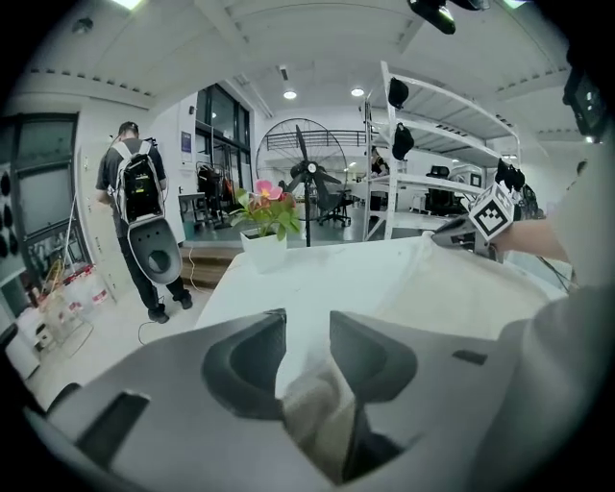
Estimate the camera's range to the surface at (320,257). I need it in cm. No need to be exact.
31 cm.
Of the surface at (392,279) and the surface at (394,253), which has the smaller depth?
The surface at (392,279).
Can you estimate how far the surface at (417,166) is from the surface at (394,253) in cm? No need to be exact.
577 cm.
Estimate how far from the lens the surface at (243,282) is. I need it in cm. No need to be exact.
22 cm.
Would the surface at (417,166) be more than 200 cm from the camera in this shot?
Yes.
